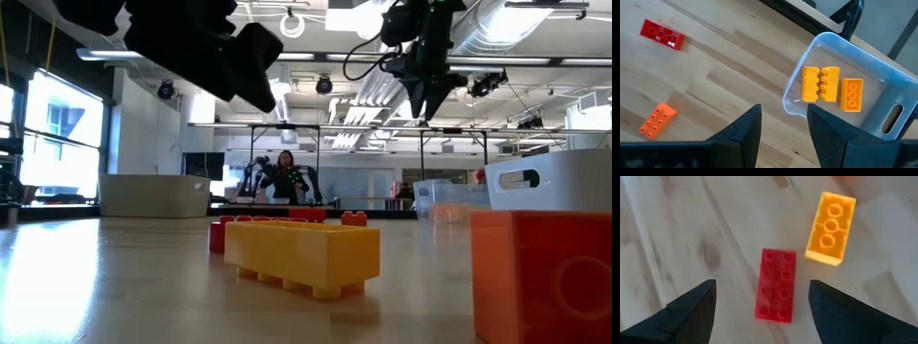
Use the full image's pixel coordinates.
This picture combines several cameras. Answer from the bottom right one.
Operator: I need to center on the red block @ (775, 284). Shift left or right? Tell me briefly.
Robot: The red block @ (775, 284)? right.
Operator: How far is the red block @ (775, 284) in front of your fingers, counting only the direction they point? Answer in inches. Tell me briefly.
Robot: About 3.0 in, forward only.
